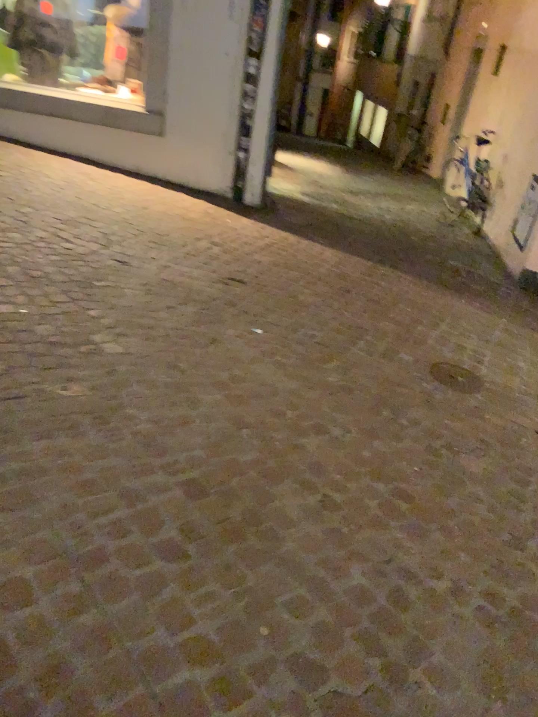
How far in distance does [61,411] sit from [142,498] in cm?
53

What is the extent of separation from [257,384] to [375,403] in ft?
1.89

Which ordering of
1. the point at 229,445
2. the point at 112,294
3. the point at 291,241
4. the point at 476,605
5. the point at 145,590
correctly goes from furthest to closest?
1. the point at 291,241
2. the point at 112,294
3. the point at 229,445
4. the point at 476,605
5. the point at 145,590

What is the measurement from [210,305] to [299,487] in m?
1.54

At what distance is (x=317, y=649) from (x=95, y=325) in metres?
1.86

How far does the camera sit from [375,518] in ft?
6.80

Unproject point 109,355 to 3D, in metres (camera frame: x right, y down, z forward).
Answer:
(-0.70, 0.02, 2.62)

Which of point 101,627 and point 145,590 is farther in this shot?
point 145,590

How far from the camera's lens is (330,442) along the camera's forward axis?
7.99 ft

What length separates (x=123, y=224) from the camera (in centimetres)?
427

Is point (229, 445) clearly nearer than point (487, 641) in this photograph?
No

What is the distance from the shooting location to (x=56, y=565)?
1551 millimetres

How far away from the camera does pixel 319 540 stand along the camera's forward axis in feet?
6.24

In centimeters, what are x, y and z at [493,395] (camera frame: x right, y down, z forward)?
(121, 24, 320)

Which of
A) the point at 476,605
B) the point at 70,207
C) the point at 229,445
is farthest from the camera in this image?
the point at 70,207

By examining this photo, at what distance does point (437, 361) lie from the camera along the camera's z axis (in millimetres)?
3416

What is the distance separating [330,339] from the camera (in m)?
3.37

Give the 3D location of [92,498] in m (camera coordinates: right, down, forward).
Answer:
(-0.53, 0.45, 1.80)

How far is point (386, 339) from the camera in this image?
354 centimetres

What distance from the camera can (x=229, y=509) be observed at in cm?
192

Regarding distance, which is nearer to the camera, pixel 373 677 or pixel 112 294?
pixel 373 677

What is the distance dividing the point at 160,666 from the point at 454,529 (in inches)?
46.8

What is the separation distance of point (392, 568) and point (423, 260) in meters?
3.50
